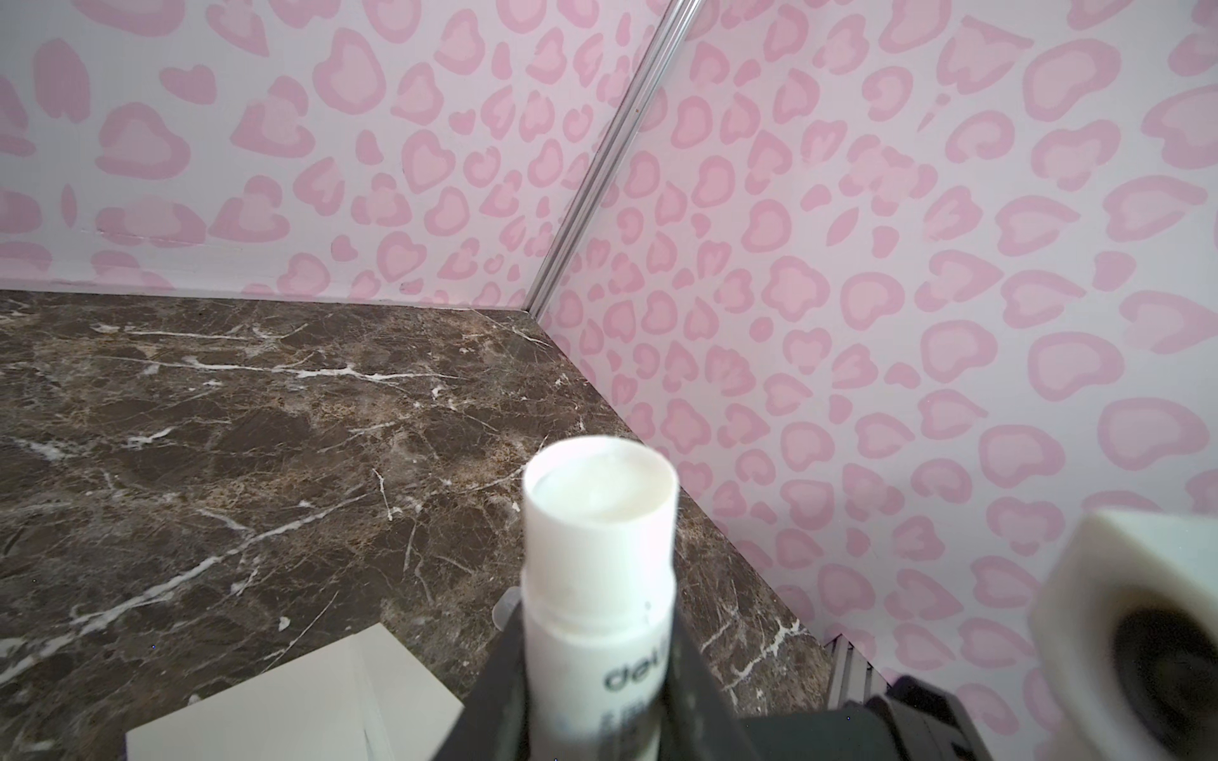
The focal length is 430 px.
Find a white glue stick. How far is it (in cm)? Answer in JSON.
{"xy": [598, 582], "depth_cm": 5.8}
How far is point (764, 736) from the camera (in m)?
0.099
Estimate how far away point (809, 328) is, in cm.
60.7
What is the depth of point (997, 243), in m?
0.490
